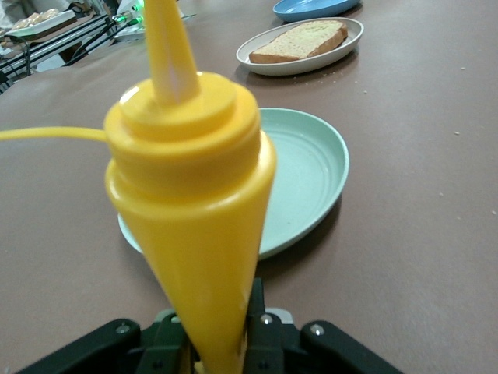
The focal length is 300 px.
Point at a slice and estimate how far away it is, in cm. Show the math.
Location: (313, 38)
Edge pixels: (249, 56), (346, 28)
Size in pixels = √((346 - 249)² + (56 - 28)²) = 101 px
Actual size ≈ 15.8 cm
Distance from the camera = focal length · actual size / size in pixels = 300 · 15.8 / 101 = 46.9 cm
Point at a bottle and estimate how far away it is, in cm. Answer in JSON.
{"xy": [191, 171], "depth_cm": 6.0}
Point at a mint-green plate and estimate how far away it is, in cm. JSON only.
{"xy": [312, 149], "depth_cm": 27.8}
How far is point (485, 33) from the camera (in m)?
0.40
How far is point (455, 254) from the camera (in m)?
0.18
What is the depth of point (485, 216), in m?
0.20
